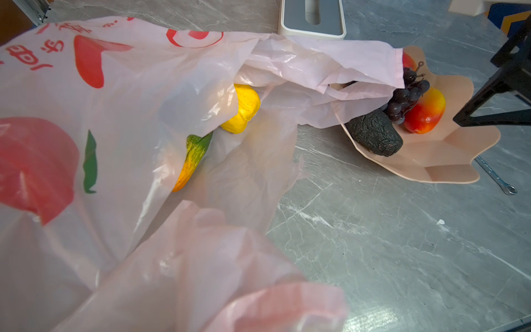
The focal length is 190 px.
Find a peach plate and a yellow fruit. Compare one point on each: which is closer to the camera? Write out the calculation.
Peach plate: pixel (434, 158), depth ≈ 29.9 cm
Yellow fruit: pixel (235, 126), depth ≈ 25.9 cm
Depths: 25.9 < 29.9
Answer: yellow fruit
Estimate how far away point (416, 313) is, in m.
0.234
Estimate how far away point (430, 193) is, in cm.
29.9
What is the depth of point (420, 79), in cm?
31.2
